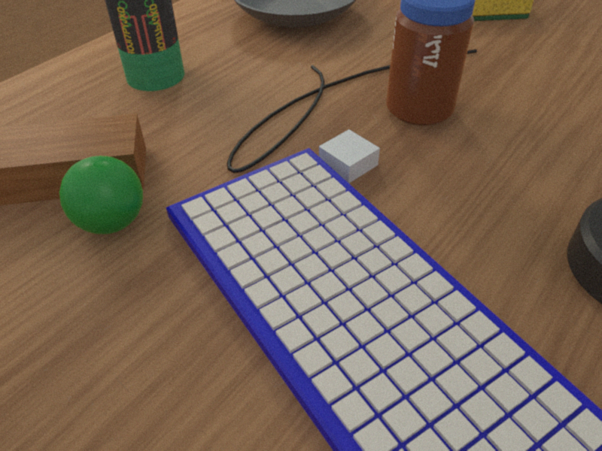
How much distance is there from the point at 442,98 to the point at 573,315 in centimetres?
21.6

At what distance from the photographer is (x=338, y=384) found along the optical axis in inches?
11.78

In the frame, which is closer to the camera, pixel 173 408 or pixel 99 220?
pixel 173 408

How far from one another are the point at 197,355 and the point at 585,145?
1.227 ft

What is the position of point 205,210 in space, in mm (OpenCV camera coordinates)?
(-70, -11, 399)

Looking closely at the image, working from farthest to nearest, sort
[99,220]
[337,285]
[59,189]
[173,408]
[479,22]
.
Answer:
[479,22] → [59,189] → [99,220] → [337,285] → [173,408]

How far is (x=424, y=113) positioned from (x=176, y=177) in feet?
0.733

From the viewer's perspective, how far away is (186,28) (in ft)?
2.111

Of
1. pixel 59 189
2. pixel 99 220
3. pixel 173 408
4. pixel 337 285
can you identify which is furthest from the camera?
pixel 59 189

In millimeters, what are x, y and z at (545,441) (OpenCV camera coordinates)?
(125, 111, 279)

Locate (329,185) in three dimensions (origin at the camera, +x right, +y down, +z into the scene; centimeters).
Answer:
(2.2, -3.1, 41.7)

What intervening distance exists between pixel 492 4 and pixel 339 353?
504mm

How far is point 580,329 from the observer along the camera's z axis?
0.342m

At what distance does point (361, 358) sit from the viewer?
0.310 m

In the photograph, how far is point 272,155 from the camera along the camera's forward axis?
47.0 cm

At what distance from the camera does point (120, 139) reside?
0.429 metres

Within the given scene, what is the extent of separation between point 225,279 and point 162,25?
0.923 ft

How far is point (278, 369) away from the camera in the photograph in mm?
318

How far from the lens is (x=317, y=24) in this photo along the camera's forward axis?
2.054ft

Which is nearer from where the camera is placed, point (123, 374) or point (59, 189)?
point (123, 374)

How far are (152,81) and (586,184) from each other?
1.331 feet

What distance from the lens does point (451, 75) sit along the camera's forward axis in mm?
461
